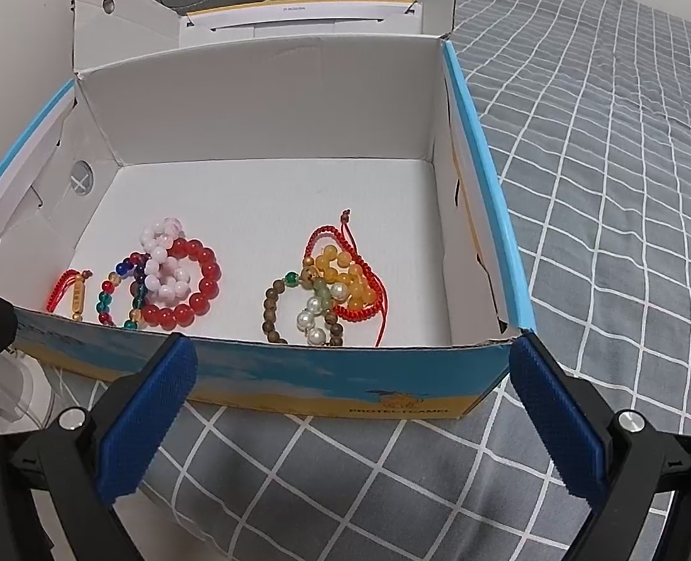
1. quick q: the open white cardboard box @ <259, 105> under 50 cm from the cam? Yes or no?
Yes.
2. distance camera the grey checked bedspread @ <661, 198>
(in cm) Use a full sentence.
The distance from the camera to the grey checked bedspread @ <661, 198> is 29.6 cm.
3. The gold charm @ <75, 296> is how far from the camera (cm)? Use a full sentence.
The range from the camera to the gold charm @ <75, 296> is 26.5 cm.
